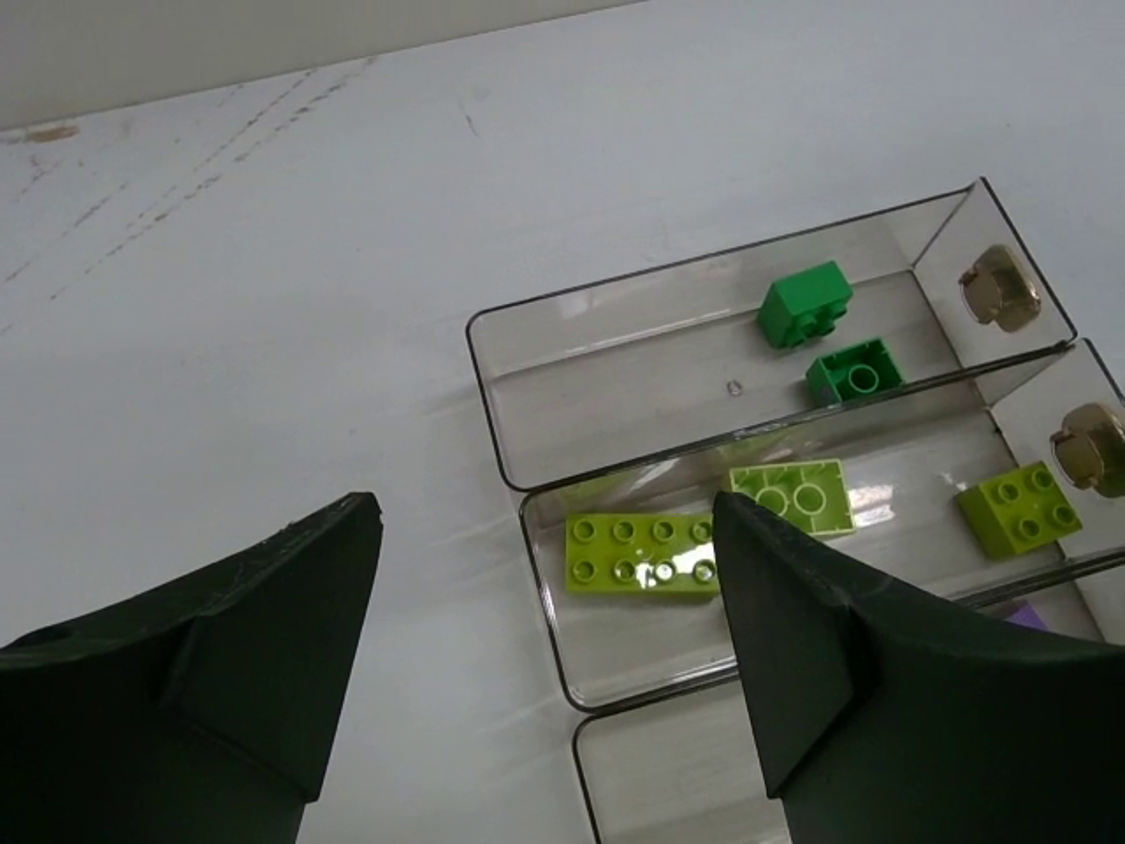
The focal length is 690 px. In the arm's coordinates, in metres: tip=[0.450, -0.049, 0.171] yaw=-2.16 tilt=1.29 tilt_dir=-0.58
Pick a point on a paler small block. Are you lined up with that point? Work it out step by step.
Paler small block: at (1016, 510)
Going straight down, the gripper lands at: (566, 612)
Offset right in the picture ≈ 0.185 m
Offset up in the picture ≈ 0.036 m
Picture right, in the arm's axes = (cos(yaw), sin(yaw)) = (cos(-2.16), sin(-2.16)) = (-0.556, -0.831)
Picture up, in the arm's axes = (-sin(yaw), cos(yaw)) = (0.831, -0.556)
Move = offset right × picture right + offset up × picture up = 0.185 × (-0.556, -0.831) + 0.036 × (0.831, -0.556) = (-0.073, -0.174) m
New position = tip + move = (0.450, -0.049) + (-0.073, -0.174) = (0.377, -0.223) m
Distance to move = √((-0.073)² + (-0.174)²) = 0.189 m
Lined up (within 0.02 m)? 0.189 ≥ 0.02, so no
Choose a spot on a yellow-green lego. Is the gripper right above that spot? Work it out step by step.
Yellow-green lego: at (805, 493)
Going straight down, the gripper lands at: (566, 612)
Offset right in the picture ≈ 0.100 m
Offset up in the picture ≈ 0.044 m
Picture right, in the arm's axes = (cos(yaw), sin(yaw)) = (cos(-2.16), sin(-2.16)) = (-0.556, -0.831)
Picture up, in the arm's axes = (-sin(yaw), cos(yaw)) = (0.831, -0.556)
Move = offset right × picture right + offset up × picture up = 0.100 × (-0.556, -0.831) + 0.044 × (0.831, -0.556) = (-0.019, -0.108) m
New position = tip + move = (0.450, -0.049) + (-0.019, -0.108) = (0.431, -0.157) m
Distance to move = √((-0.019)² + (-0.108)²) = 0.110 m
Lined up (within 0.02 m)? 0.110 ≥ 0.02, so no
